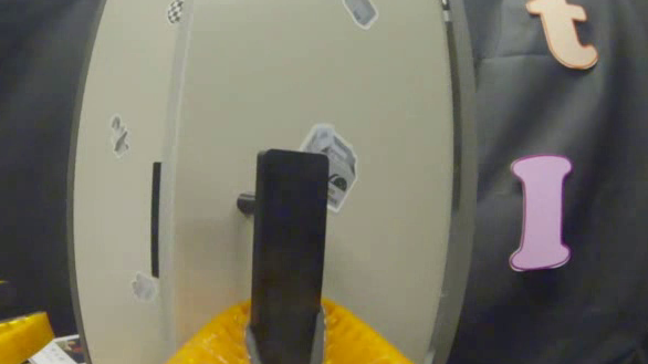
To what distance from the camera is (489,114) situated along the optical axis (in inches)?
31.27

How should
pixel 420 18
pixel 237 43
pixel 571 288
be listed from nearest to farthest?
pixel 237 43
pixel 420 18
pixel 571 288

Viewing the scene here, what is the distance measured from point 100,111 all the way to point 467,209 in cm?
47.6

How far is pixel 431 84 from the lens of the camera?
0.909ft

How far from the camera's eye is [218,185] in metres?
0.154

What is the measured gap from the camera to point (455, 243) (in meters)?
0.293

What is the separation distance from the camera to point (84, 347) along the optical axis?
0.444 metres

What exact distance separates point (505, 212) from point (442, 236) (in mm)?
594

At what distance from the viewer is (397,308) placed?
0.254 metres

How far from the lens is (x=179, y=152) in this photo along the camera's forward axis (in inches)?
5.69

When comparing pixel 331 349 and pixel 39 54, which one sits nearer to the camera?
pixel 331 349

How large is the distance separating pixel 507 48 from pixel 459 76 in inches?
25.99

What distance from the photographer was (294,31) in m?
0.177

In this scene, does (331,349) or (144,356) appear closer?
(331,349)

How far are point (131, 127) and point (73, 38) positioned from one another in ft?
2.922

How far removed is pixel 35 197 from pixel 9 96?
0.347 m

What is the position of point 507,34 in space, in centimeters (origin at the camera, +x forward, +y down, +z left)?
(76.8, -42.3, -49.4)

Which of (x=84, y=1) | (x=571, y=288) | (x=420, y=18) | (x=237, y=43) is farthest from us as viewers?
(x=84, y=1)

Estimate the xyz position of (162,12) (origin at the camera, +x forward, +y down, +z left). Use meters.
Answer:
(0.396, -0.263, 0.217)

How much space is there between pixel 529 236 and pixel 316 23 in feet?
2.611

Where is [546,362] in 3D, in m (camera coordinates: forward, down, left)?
(0.724, 0.575, -0.640)

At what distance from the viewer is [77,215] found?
42.5cm
